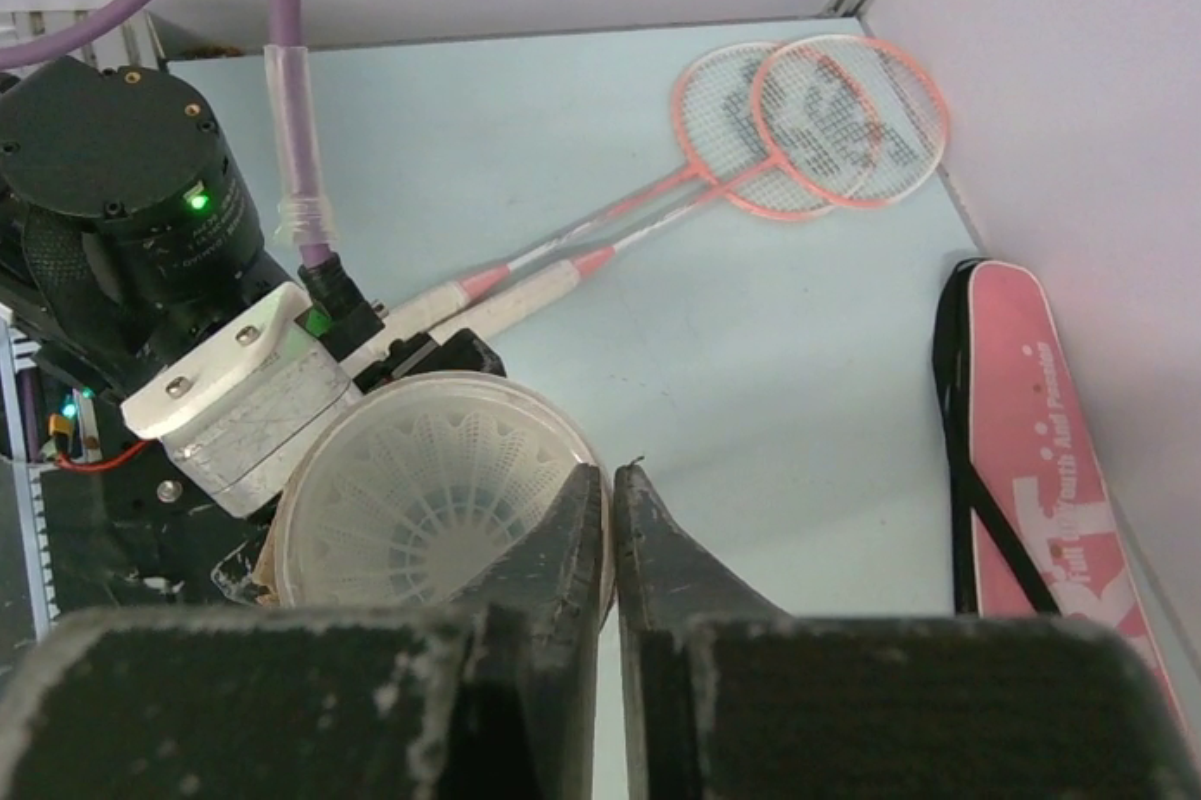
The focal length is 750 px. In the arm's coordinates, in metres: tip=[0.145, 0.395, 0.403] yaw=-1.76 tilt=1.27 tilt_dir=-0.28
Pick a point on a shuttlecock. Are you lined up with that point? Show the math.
Shuttlecock: at (429, 491)
Where the gripper would land, going straight down: (456, 620)
Gap right in the image: about -0.032 m
Gap up in the image: about -0.001 m
Image right, in the arm's axes = (cos(yaw), sin(yaw)) = (cos(-1.76), sin(-1.76)) = (-0.188, -0.982)
Image up, in the arm's axes = (-sin(yaw), cos(yaw)) = (0.982, -0.188)
Move = gap right * image right + gap up * image up = -0.032 * (-0.188, -0.982) + (-0.001) * (0.982, -0.188) = (0.005, 0.032) m
Goal = tip + move = (0.145, 0.395) + (0.005, 0.032) = (0.150, 0.427) m
Length of the move = sqrt(0.005^2 + 0.032^2) = 0.032 m
Lined up (within 0.02 m)? 0.032 >= 0.02, so no
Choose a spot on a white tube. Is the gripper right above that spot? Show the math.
White tube: at (301, 491)
Where the gripper would land, going straight down: (456, 620)
Gap right in the image: about -0.057 m
Gap up in the image: about -0.004 m
Image right, in the arm's axes = (cos(yaw), sin(yaw)) = (cos(-1.76), sin(-1.76)) = (-0.188, -0.982)
Image up, in the arm's axes = (-sin(yaw), cos(yaw)) = (0.982, -0.188)
Move = gap right * image right + gap up * image up = -0.057 * (-0.188, -0.982) + (-0.004) * (0.982, -0.188) = (0.007, 0.057) m
Goal = tip + move = (0.145, 0.395) + (0.007, 0.057) = (0.152, 0.452) m
Length of the move = sqrt(0.007^2 + 0.057^2) = 0.057 m
Lined up (within 0.02 m)? 0.057 >= 0.02, so no
